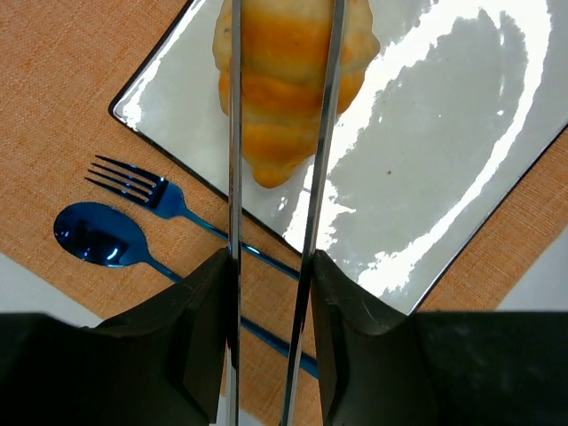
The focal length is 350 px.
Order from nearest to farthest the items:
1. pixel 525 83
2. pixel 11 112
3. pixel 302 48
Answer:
1. pixel 302 48
2. pixel 525 83
3. pixel 11 112

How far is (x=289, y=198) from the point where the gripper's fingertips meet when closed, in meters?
0.070

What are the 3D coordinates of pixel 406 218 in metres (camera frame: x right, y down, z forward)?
(0.072, 0.003, 0.210)

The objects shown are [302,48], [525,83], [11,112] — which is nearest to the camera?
[302,48]

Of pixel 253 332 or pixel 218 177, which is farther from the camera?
pixel 253 332

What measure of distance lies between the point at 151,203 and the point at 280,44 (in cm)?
14.1

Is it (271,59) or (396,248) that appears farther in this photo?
(396,248)

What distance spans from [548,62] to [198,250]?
233 mm

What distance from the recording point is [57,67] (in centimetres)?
21.3

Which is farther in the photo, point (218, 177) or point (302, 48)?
point (218, 177)

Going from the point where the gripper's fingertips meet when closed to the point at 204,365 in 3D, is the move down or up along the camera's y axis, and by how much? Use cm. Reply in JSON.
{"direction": "down", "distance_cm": 2.3}

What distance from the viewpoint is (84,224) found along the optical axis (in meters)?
0.207

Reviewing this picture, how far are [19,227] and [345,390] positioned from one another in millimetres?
245

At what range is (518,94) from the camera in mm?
196

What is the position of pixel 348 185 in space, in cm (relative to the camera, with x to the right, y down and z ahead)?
(3.7, -1.7, 21.2)

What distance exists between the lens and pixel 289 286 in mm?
229

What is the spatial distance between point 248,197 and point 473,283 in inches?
5.82

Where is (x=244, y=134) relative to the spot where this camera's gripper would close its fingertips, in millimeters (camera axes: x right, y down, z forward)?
(-13, -55, 11)

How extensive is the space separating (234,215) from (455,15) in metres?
0.172

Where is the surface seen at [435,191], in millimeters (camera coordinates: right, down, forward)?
(89, -13, 207)

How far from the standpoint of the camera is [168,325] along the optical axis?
6.9 cm

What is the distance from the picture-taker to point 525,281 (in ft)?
0.750

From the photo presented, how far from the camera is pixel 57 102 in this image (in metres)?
0.216

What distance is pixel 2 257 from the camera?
230 mm

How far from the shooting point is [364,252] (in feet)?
0.692

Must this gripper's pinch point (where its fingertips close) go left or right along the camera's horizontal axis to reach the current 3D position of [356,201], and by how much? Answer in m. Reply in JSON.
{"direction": "right", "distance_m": 0.049}

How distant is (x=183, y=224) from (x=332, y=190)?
0.099 m
